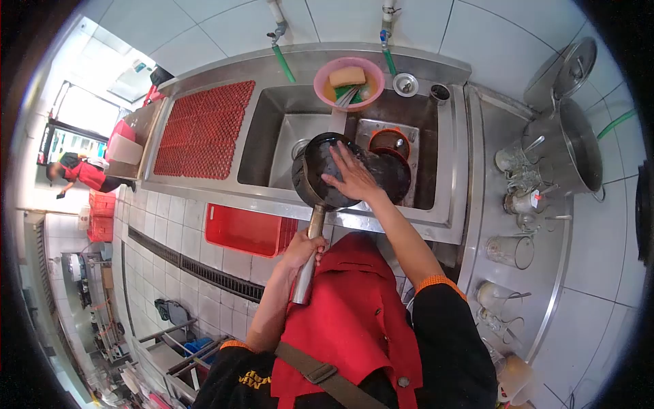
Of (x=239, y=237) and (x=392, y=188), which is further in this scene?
(x=239, y=237)

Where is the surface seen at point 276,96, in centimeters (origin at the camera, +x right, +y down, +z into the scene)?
(-23.3, -49.3, 76.8)

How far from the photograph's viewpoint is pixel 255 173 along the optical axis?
2.580ft

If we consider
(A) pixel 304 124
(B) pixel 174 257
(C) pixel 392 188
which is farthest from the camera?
(B) pixel 174 257

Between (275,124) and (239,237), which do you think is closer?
(275,124)

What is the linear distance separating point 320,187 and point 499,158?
0.58m

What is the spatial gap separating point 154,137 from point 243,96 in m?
0.62

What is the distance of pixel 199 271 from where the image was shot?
1.64 m

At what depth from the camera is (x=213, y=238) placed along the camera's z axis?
134.7cm

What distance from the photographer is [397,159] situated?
77.9 cm

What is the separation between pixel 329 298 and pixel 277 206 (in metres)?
0.39

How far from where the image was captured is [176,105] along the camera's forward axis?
77.5 centimetres

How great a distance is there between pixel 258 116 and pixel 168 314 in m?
2.40

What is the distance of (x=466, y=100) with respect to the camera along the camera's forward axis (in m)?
0.54

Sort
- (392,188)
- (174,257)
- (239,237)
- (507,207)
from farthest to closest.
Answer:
1. (174,257)
2. (239,237)
3. (392,188)
4. (507,207)

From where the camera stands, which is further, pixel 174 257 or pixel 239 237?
pixel 174 257

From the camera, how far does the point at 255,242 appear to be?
4.528 feet

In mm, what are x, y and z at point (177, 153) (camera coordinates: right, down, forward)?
(-721, -278, 754)

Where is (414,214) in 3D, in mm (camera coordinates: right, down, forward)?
(246, 7, 591)

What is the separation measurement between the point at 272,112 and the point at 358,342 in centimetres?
85.6

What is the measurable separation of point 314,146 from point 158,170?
0.84m

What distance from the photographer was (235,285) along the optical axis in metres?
1.57

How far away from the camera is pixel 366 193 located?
484 millimetres
